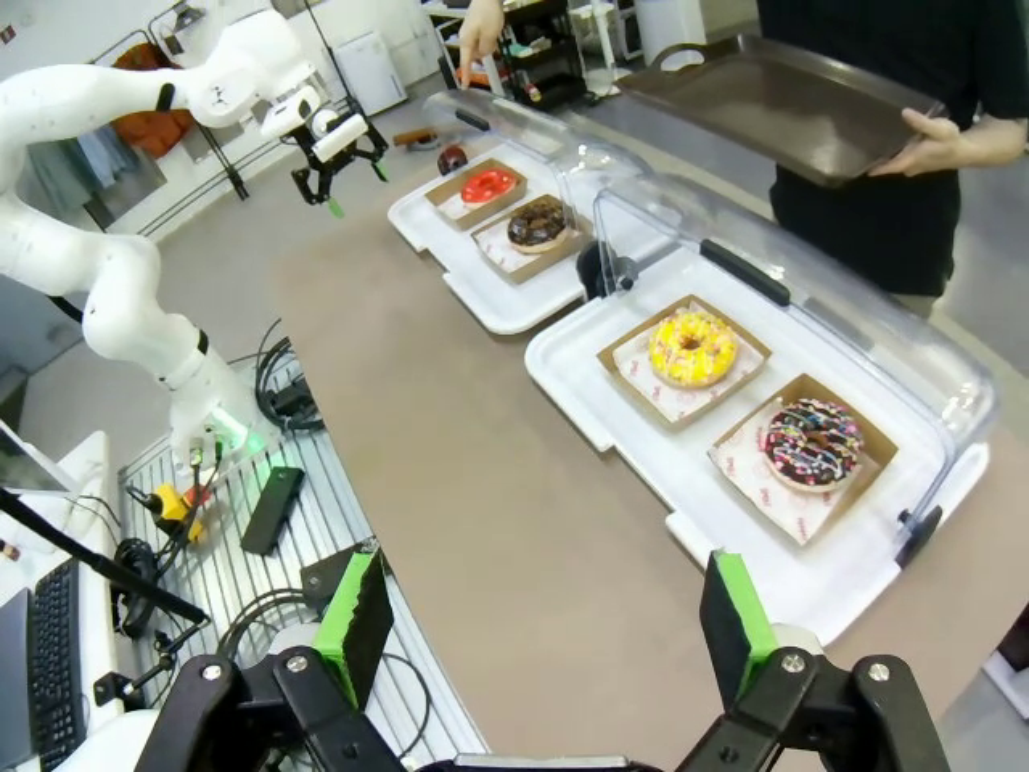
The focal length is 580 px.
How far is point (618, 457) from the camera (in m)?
0.582
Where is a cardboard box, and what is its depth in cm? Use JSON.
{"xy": [516, 266], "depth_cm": 79.9}
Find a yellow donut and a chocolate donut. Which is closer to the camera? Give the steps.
Yellow donut: pixel (692, 344), depth ≈ 60.5 cm
Chocolate donut: pixel (812, 441), depth ≈ 48.3 cm
Comparison: 48.3 < 60.5
Answer: chocolate donut
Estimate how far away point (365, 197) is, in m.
2.850
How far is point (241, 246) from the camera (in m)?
2.999
